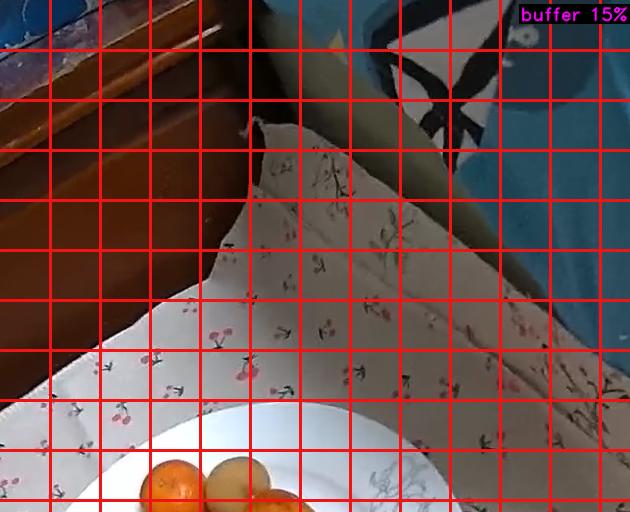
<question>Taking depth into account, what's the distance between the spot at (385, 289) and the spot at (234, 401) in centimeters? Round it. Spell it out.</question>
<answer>ten centimetres</answer>
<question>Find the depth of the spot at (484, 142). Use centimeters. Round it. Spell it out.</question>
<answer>twenty centimetres</answer>
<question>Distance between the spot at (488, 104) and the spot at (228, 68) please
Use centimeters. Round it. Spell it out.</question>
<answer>twenty-three centimetres</answer>
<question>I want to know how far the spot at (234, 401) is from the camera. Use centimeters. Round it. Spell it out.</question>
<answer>thirty-four centimetres</answer>
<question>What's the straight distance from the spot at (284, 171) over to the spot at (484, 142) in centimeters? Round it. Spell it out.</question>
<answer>twenty centimetres</answer>
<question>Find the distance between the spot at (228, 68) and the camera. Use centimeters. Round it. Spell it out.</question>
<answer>thirty-nine centimetres</answer>
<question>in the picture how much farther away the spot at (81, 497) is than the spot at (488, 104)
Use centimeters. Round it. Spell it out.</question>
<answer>eleven centimetres</answer>
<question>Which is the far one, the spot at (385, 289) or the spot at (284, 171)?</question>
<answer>the spot at (284, 171)</answer>
